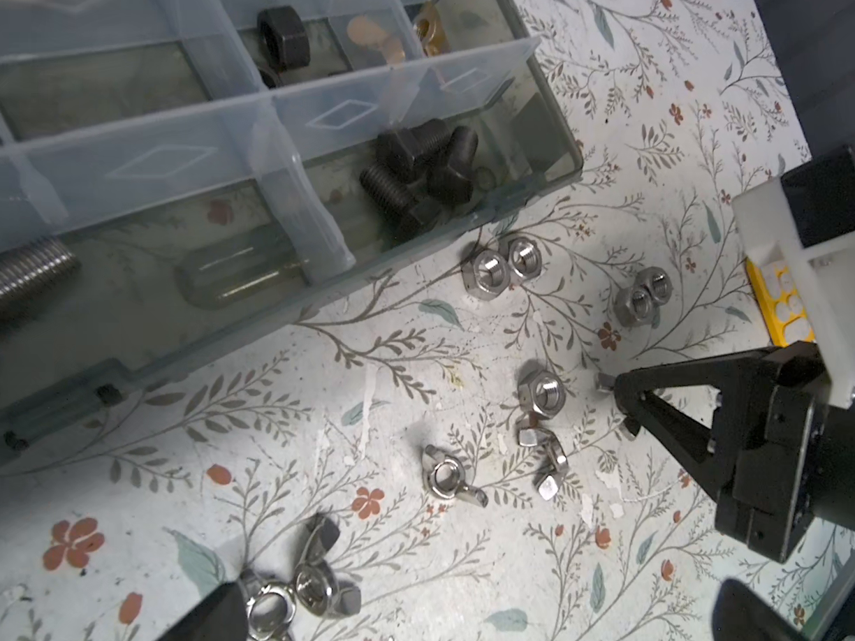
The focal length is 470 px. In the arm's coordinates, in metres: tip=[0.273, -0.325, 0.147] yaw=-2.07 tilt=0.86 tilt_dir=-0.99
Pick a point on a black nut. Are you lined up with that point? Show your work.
Black nut: pixel (285, 38)
Going straight down, the gripper lands at: (334, 540)
Gap right in the image ≈ -0.042 m
Gap up in the image ≈ 0.202 m
Image right, in the arm's axes = (cos(yaw), sin(yaw)) = (cos(-2.07), sin(-2.07)) = (-0.479, -0.878)
Image up, in the arm's axes = (-sin(yaw), cos(yaw)) = (0.878, -0.479)
Move = gap right × image right + gap up × image up = -0.042 × (-0.479, -0.878) + 0.202 × (0.878, -0.479) = (0.197, -0.060) m
Target = tip + move = (0.273, -0.325) + (0.197, -0.060) = (0.470, -0.385) m
Length of the move = √(0.197² + (-0.060)²) = 0.206 m
Lined up (within 0.02 m)? 0.206 ≥ 0.02, so no
